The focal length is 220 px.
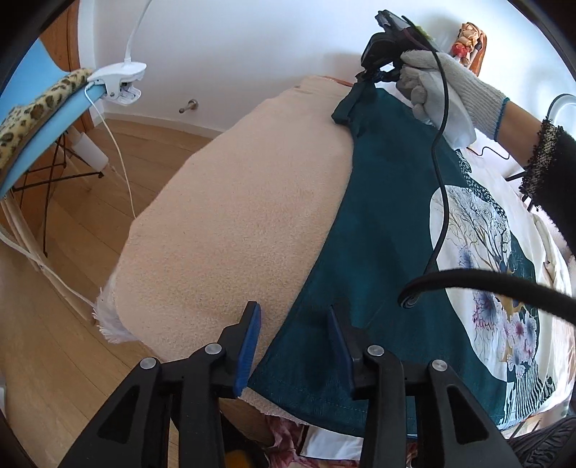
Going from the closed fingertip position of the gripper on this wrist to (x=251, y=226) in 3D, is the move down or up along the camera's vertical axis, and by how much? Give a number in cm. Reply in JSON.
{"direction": "up", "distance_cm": 5.0}

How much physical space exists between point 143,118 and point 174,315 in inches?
44.12

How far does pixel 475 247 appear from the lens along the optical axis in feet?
0.61

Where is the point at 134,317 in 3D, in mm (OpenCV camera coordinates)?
(-101, 45, 112)

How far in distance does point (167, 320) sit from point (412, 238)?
0.639ft

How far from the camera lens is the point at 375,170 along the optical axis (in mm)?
207

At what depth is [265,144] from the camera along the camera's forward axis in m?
0.20

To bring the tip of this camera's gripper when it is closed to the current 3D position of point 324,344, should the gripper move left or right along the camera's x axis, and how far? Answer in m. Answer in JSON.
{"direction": "right", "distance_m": 0.019}

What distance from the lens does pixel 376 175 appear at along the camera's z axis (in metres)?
0.20

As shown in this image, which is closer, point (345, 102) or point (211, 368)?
point (211, 368)

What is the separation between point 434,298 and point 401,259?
1.66 inches

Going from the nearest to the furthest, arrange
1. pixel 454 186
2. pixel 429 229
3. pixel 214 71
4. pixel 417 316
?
pixel 417 316
pixel 429 229
pixel 454 186
pixel 214 71

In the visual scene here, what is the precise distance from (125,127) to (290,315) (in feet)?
3.93

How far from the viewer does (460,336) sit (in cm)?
12.9

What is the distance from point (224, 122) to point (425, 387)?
0.88 m

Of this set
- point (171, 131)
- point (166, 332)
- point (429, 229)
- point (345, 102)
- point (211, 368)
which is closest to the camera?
point (211, 368)

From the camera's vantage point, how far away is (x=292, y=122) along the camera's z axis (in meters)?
0.24

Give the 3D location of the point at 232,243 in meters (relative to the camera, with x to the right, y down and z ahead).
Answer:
(-0.039, -0.003, 0.145)

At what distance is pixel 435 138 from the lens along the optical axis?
0.31 meters

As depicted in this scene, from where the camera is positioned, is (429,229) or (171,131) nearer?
(429,229)

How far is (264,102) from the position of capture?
0.848 ft

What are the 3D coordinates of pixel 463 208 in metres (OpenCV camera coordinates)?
(0.220, -0.051, 0.216)

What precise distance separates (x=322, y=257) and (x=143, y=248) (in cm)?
12.6

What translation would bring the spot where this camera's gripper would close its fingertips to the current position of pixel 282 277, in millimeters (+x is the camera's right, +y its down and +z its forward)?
(-5, -17, 7)

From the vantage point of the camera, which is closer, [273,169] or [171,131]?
[273,169]

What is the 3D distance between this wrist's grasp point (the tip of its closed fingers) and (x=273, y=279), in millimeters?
20

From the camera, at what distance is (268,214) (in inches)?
6.34
